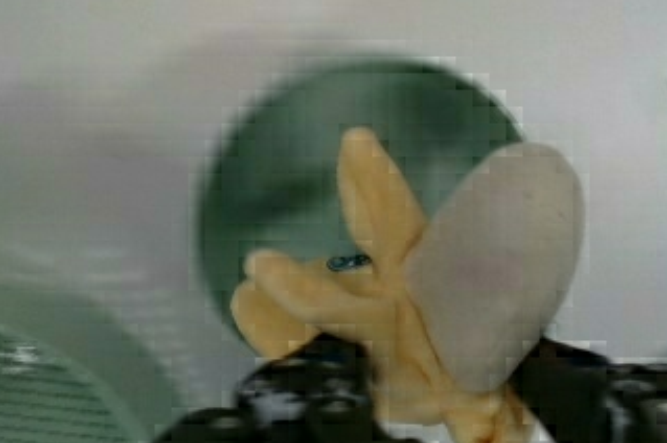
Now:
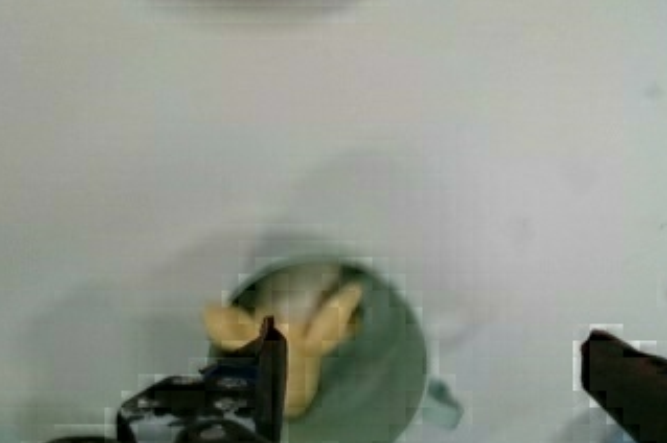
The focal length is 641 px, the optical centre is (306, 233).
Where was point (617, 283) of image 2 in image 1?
out of view
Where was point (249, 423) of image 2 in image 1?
on the gripper
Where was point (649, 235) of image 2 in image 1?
out of view
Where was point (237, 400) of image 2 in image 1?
on the gripper
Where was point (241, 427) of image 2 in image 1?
on the gripper
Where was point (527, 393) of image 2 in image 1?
out of view
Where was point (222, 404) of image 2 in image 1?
on the gripper
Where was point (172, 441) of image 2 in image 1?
on the gripper
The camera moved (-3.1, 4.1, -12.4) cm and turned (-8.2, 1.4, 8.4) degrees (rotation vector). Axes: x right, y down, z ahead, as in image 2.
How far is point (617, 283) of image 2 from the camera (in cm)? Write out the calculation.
In image 1: out of view, so can't triangulate
Estimated depth ≈ 37.7 cm
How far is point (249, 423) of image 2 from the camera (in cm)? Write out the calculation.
In image 1: it moves with the camera, so can't triangulate
Estimated depth ≈ 10.7 cm
